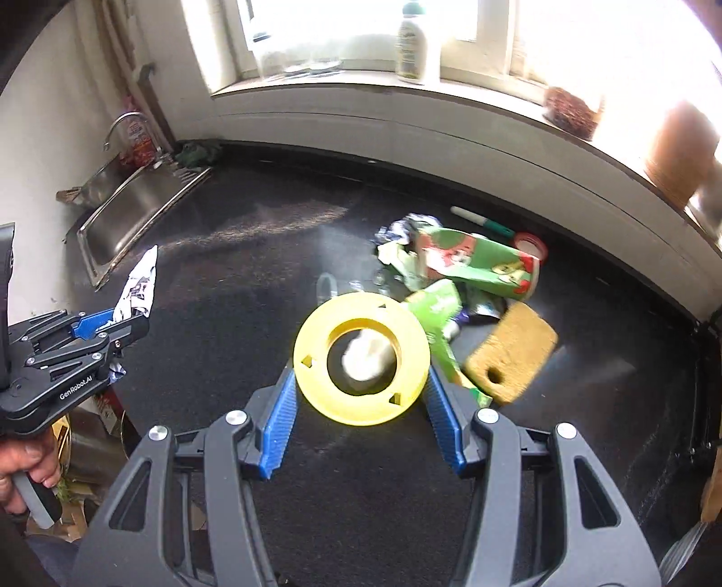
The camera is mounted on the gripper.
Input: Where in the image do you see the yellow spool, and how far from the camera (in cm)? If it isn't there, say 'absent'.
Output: (359,358), 23.2 cm
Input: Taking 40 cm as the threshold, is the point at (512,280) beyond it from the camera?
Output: no
